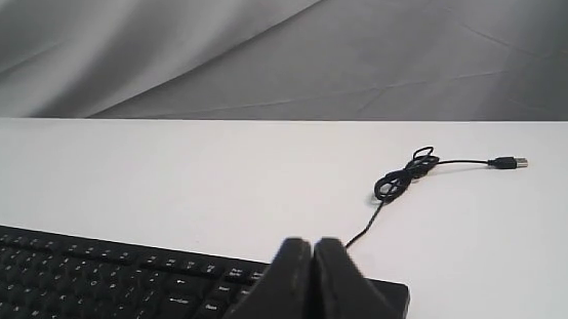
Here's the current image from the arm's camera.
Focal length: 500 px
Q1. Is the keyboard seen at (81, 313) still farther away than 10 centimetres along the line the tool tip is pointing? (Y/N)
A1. Y.

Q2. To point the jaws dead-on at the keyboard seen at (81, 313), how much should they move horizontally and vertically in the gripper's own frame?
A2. 16.4 centimetres left and 16.5 centimetres down.

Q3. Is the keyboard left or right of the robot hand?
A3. Left.

